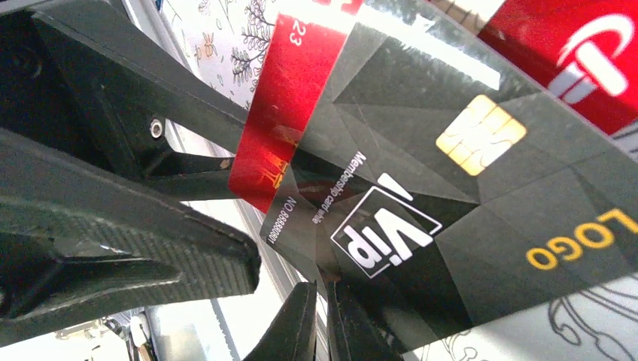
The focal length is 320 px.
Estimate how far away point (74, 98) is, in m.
0.097
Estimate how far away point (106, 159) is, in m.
0.111
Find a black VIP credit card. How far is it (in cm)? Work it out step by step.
Position in the image: (455, 203)
Opposite edges: (318, 103), (567, 293)
Size in the image = √((567 − 318)² + (293 − 103)²) = 313 px
Real size ≈ 5.4 cm
Depth = focal length × real size / size in the image = 320 × 5.4 / 313 = 5.5 cm
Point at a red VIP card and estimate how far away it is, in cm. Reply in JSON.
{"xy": [315, 22], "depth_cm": 5.8}
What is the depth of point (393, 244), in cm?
6.9
